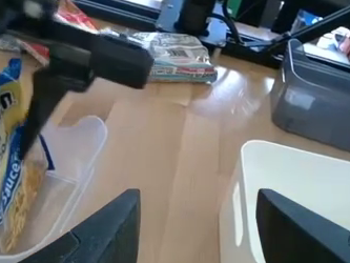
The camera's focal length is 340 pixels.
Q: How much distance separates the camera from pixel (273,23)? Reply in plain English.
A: Looks like 40.6 in.
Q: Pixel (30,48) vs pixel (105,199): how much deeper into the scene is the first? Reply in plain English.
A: Pixel (30,48) is farther by 4.2 in.
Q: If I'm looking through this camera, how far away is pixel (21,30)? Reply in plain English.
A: Pixel (21,30) sits about 7.3 in away.
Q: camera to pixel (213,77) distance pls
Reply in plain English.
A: 20.7 in, roughly.
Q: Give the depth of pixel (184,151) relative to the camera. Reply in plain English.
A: The camera is 16.0 in from pixel (184,151).
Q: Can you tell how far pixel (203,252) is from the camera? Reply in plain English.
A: Looks like 12.2 in.
